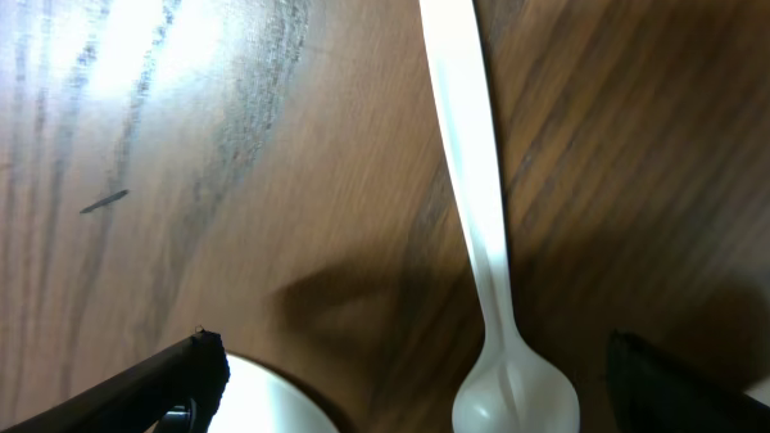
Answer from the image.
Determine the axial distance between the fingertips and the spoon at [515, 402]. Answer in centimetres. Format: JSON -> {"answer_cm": 1.5}
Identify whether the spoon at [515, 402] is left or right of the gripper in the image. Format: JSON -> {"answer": "right"}
